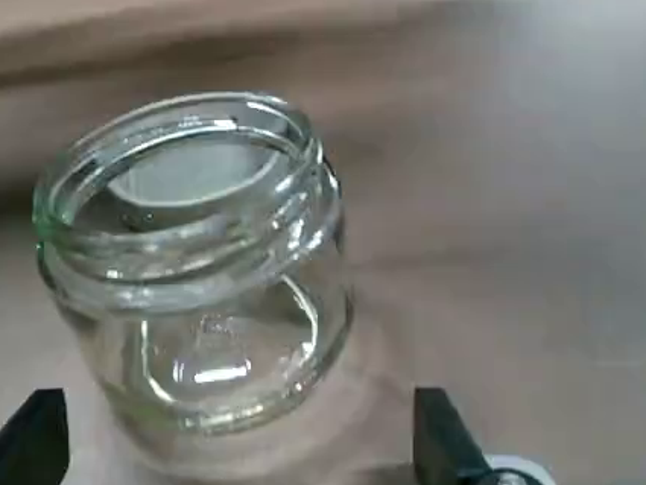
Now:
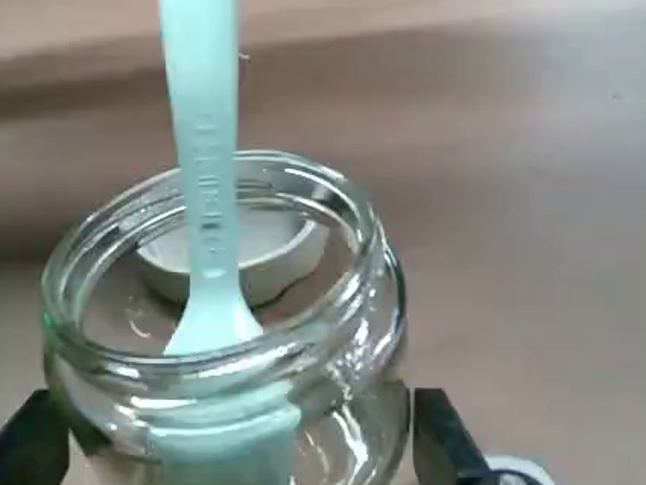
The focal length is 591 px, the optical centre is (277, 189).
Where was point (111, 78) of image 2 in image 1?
[93, 52]
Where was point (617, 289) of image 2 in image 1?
[545, 211]
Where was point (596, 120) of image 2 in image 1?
[541, 74]
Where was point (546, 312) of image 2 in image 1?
[482, 231]
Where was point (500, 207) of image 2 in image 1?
[449, 149]
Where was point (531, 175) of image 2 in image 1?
[478, 122]
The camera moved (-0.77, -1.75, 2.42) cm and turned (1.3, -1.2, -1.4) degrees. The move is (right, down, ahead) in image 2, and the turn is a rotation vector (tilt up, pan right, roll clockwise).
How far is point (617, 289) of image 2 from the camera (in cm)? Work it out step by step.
Same point in image 1: (545, 211)
Lens distortion: small
Without the rotation = (545, 211) rotated by (-1.3, 1.2, 1.4) degrees = (560, 231)
Disparity in y = 231 − 289 = -58 px
Pixels from centre = 231 − 189 = 42 px
Depth = (focal length × move down − pixels from centre × move ahead) ÷ disparity = (591 × (-1.75) − 42 × 2.42) ÷ (-58) = (-1034.25 − 101.64) ÷ (-58) = -1135.89 ÷ (-58) = 19.6 cm
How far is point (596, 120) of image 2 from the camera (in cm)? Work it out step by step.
Same point in image 1: (541, 74)
Lens distortion: small
Without the rotation = (541, 74) rotated by (-1.3, 1.2, 1.4) degrees = (557, 93)
Disparity in x = 557 − 596 = -39 px
Pixels from centre = 557 − 277 = 280 px
Depth = (focal length × move right − pixels from centre × move ahead) ÷ disparity = (591 × (-0.77) − 280 × 2.42) ÷ (-39) = (-455.07 − 677.6) ÷ (-39) = -1132.67 ÷ (-39) = 29.0 cm
